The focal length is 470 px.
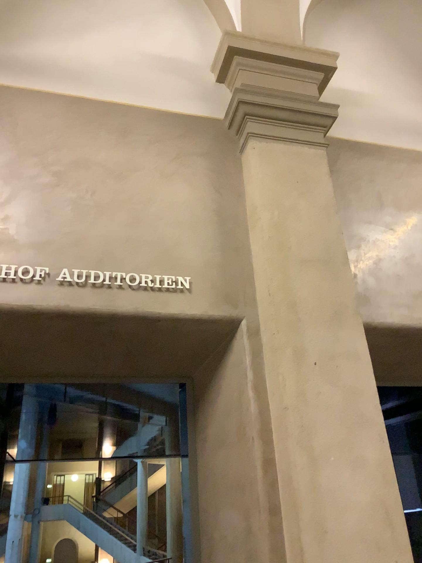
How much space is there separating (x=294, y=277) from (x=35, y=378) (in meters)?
1.61

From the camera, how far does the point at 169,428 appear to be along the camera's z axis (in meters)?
2.93

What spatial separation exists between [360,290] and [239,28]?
2.11 meters

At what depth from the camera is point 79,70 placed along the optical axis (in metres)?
3.14

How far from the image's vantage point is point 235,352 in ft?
8.61

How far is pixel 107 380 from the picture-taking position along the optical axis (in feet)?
9.53

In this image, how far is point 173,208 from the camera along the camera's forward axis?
9.31 ft

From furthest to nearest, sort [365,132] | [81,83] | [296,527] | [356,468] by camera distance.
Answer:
[365,132] > [81,83] > [356,468] > [296,527]

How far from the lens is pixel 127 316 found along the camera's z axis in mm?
2467

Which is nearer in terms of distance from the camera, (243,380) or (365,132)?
(243,380)

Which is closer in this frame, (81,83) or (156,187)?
(156,187)

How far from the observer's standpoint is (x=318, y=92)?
11.1 ft

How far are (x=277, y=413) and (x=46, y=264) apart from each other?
1398mm

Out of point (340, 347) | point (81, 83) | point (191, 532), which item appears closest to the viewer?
point (340, 347)

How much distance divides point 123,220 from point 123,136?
63cm

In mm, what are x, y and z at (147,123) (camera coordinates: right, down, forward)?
(-415, -1007, 3096)

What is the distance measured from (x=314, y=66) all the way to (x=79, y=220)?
2.04m

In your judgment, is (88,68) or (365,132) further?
(365,132)

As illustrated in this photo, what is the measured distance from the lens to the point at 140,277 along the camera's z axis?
2.56 m

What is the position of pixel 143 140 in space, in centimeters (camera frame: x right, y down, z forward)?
(-43, -87, 301)

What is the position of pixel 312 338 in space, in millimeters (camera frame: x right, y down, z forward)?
(536, 331, 2461)

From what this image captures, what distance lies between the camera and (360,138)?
11.7 feet

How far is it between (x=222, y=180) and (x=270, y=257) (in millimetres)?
697
